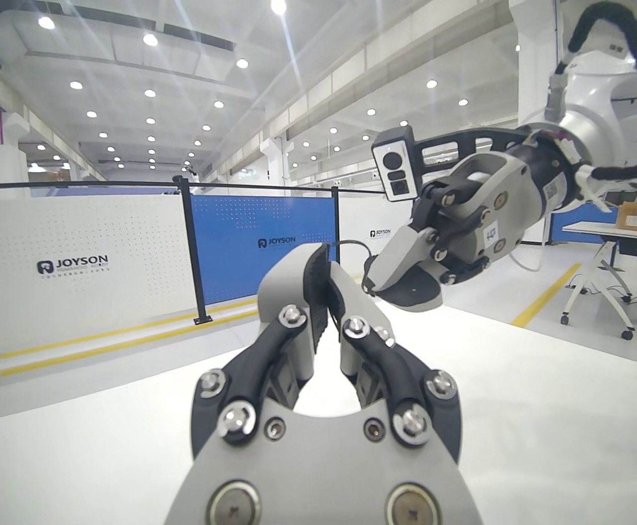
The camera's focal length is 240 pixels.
Checking: how far is the spot at (558, 355) from my camera right now in m? Roughly is fine. Digits only.
0.4
I want to know how far the spot at (95, 83) is from the camera. Use m. Roughly is fine. Digits only.
3.9
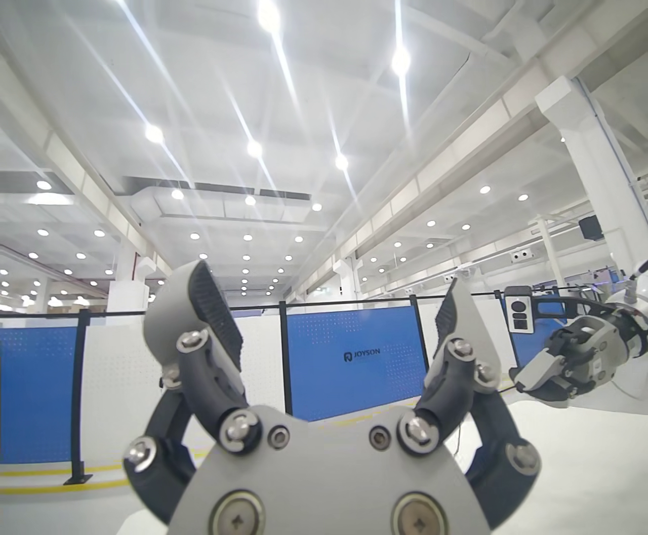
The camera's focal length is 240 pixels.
Checking: how far is the spot at (522, 20) from my camera right now in m? Roughly is fine. Digits only.
3.7
I want to know how far the spot at (493, 302) is from the camera. Use m. Roughly is fine. Digits only.
3.0
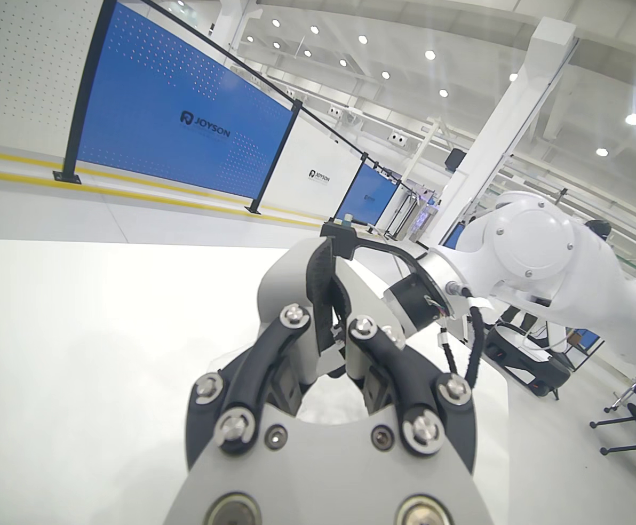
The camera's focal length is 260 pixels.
Checking: how far is the spot at (364, 138) from my camera right now in m? Roughly is fine. Digits only.
5.2
I want to know how far the spot at (155, 348) is from the camera. Use m. Roughly is fine. Digits only.
0.3
